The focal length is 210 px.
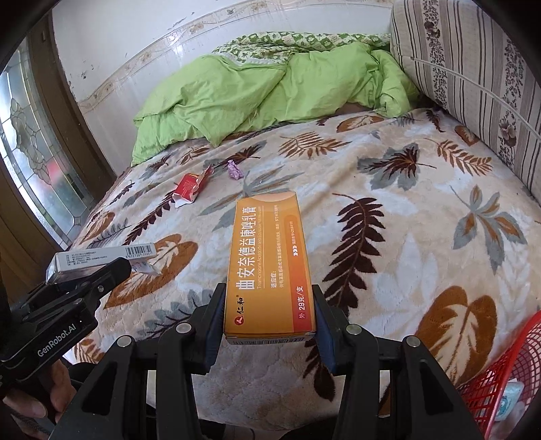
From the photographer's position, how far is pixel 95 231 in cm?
43.4

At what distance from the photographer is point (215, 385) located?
0.145 meters

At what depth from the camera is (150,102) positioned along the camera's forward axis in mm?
617

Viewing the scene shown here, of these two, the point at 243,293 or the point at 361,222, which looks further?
the point at 361,222

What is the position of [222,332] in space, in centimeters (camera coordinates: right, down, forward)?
(-2.2, 5.0, 9.5)

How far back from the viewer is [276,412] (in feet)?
0.401

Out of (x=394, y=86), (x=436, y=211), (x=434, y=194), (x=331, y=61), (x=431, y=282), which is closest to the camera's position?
(x=431, y=282)

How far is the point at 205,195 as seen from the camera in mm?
372

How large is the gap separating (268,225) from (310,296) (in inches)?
2.15

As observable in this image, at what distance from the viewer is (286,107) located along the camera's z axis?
1.794 feet

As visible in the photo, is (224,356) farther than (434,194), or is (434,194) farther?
(434,194)

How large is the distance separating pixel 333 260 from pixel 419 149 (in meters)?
0.313

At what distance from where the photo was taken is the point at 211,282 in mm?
219

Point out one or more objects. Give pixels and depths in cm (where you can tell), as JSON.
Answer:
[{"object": "orange box", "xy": [271, 264], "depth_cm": 11.5}, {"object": "red basket", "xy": [507, 372]}]

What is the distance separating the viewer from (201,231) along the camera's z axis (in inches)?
11.67

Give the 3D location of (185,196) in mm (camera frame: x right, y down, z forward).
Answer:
(-154, -72, 372)

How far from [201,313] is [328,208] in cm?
20.9

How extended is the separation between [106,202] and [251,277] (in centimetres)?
75.9
